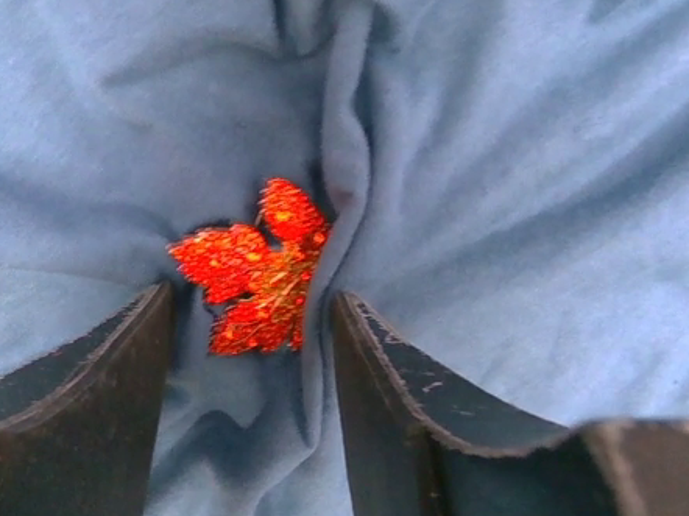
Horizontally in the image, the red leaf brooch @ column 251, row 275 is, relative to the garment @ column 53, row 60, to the right.
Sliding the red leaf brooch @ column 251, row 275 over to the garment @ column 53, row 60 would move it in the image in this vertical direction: up.
